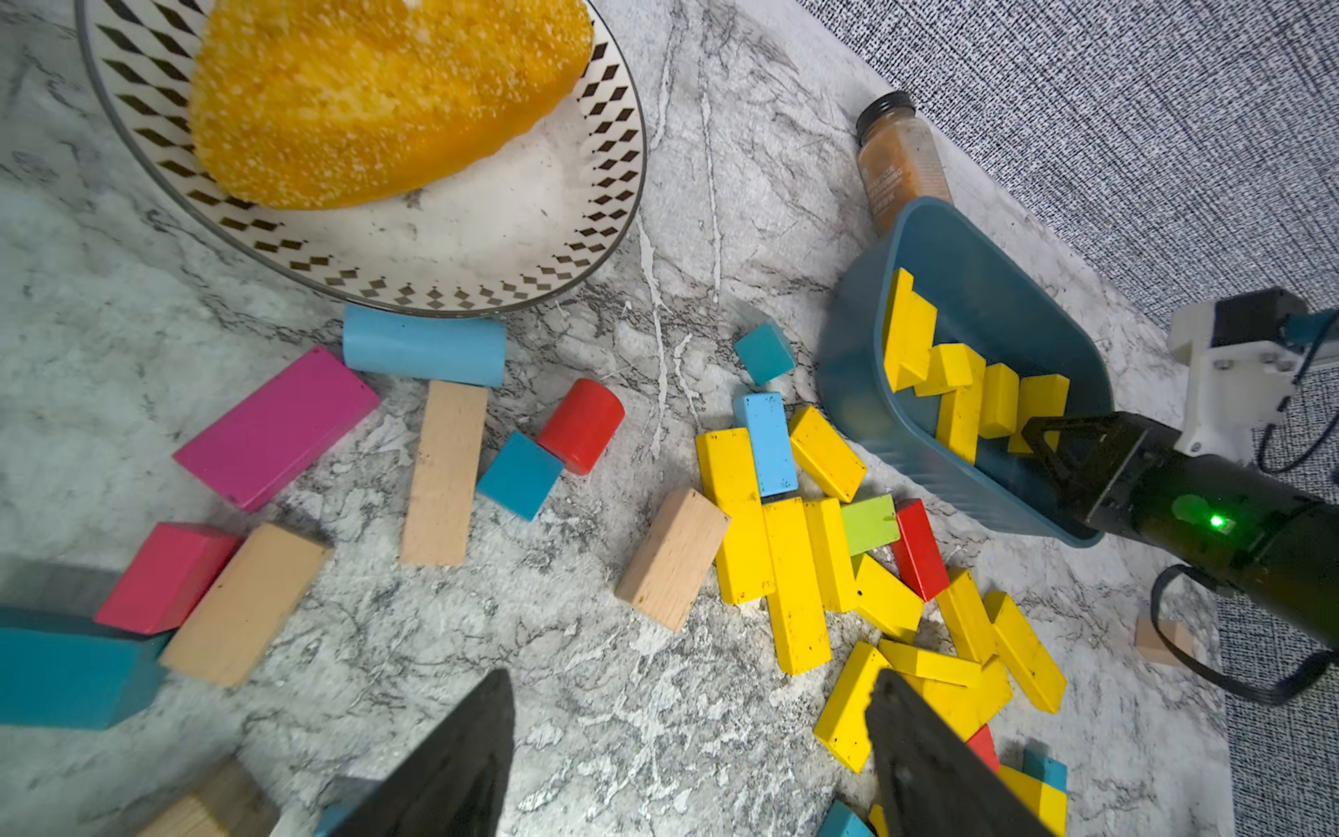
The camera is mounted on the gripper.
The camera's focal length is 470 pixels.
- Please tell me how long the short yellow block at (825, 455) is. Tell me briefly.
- It's 6.2 cm long.
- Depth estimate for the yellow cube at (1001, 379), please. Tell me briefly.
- About 35.8 cm from the camera.
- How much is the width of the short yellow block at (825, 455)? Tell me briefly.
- 3.3 cm or so.
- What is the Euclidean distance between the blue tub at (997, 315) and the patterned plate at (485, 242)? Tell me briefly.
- Estimated: 37.3 cm.
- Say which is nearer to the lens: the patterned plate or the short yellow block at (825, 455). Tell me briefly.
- The patterned plate.
